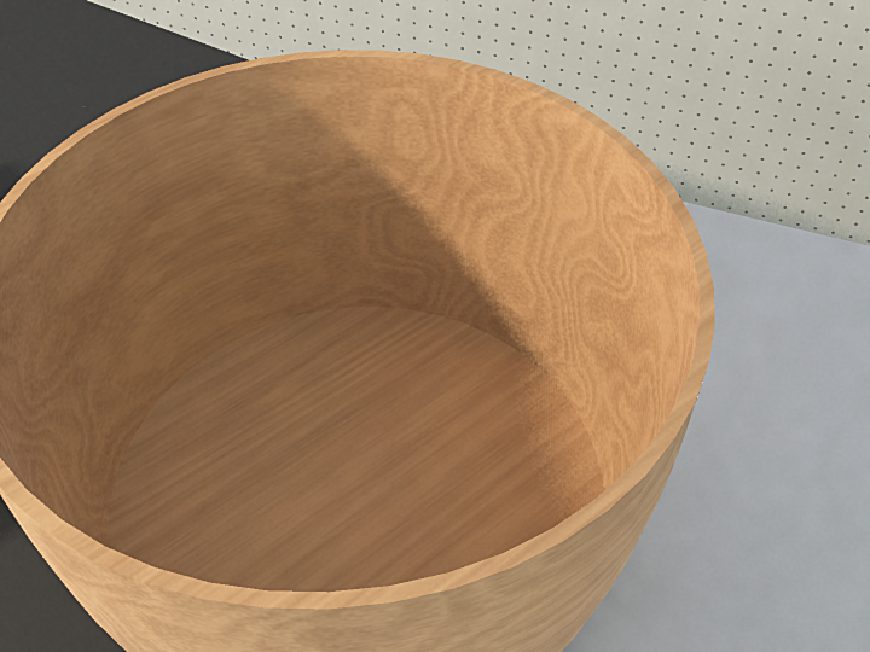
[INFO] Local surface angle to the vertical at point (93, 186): 2 deg
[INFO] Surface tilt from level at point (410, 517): 0 deg
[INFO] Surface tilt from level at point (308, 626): 89 deg
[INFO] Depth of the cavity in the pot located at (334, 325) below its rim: 4.4 inches
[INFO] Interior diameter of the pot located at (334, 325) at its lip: 7.7 inches
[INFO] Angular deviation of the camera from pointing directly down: 41 deg
